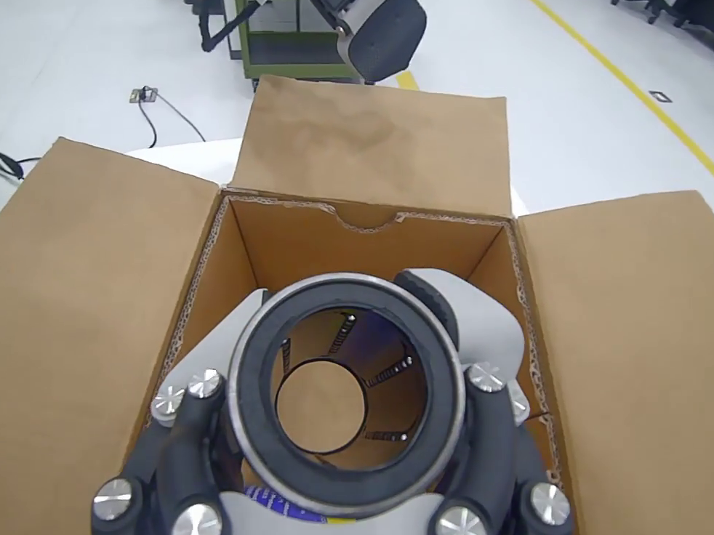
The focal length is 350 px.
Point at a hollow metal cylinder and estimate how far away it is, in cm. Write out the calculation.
Location: (345, 292)
Edges: (243, 452), (449, 336)
Span in pixels = √((449 − 243)² + (452 − 336)²) = 236 px
Real span ≈ 5.2 cm
Distance = focal length × real span / span in pixels = 350 × 5.2 / 236 = 7.7 cm
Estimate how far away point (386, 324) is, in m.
0.088
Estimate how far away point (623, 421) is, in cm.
17.9
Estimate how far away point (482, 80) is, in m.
1.952
